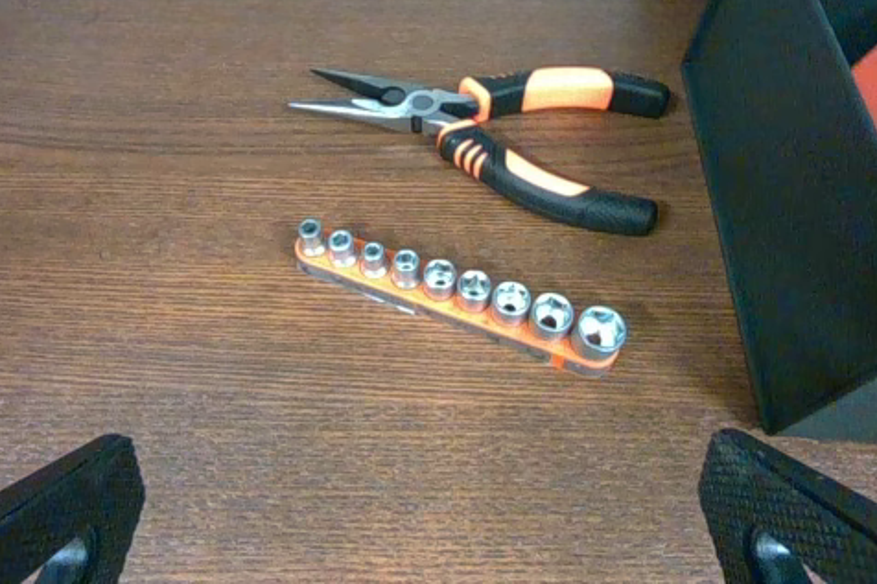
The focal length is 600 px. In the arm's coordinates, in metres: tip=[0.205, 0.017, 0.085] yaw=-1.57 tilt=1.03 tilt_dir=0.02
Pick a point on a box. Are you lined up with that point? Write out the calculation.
Box: at (872, 271)
Spot straight below the gripper: (427, 548)
Error right in the image: about 0.107 m
Error up in the image: about 0.051 m
Image right, in the arm's axes = (cos(yaw), sin(yaw)) = (cos(-1.57), sin(-1.57)) = (0.001, -1.000)
Image up, in the arm's axes = (-sin(yaw), cos(yaw)) = (1.000, 0.001)
Move = error right * image right + error up * image up = 0.107 * (0.001, -1.000) + 0.051 * (1.000, 0.001) = (0.051, -0.107) m
New position = tip + move = (0.205, 0.017) + (0.051, -0.107) = (0.256, -0.090) m
Distance to move = sqrt(0.051^2 + (-0.107)^2) = 0.119 m
Lined up (within 0.02 m)? 0.119 >= 0.02, so no
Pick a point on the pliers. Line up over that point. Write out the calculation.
Pliers: at (413, 107)
Spot straight below the gripper: (427, 548)
Error right in the image: about -0.007 m
Error up in the image: about 0.172 m
Image right, in the arm's axes = (cos(yaw), sin(yaw)) = (cos(-1.57), sin(-1.57)) = (0.001, -1.000)
Image up, in the arm's axes = (-sin(yaw), cos(yaw)) = (1.000, 0.001)
Move = error right * image right + error up * image up = -0.007 * (0.001, -1.000) + 0.172 * (1.000, 0.001) = (0.172, 0.007) m
New position = tip + move = (0.205, 0.017) + (0.172, 0.007) = (0.377, 0.024) m
Distance to move = sqrt(0.172^2 + 0.007^2) = 0.172 m
Already lined up (within 0.02 m)? 0.172 >= 0.02, so no
